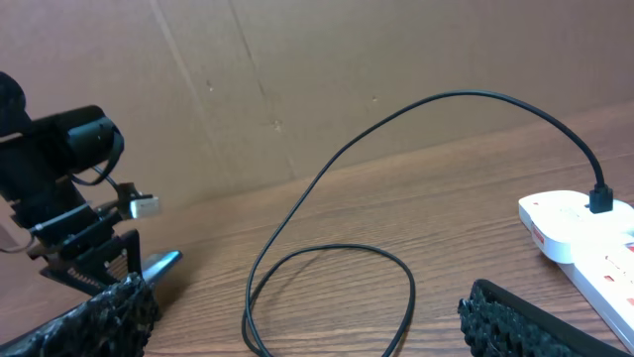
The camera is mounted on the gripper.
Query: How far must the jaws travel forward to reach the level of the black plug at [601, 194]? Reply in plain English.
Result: The remaining forward travel before the fingers are even with the black plug at [601, 194] is 6.6 inches.
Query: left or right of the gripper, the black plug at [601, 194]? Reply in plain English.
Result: The side of the gripper that the black plug at [601, 194] is on is the right.
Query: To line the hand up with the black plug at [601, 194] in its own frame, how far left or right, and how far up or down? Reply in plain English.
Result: In the gripper frame, pointing the fingers straight at the black plug at [601, 194] calls for a shift of 9.5 inches right and 2.1 inches down.
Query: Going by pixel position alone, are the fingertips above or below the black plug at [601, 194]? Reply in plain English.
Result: In the image, the fingertips are below the black plug at [601, 194].
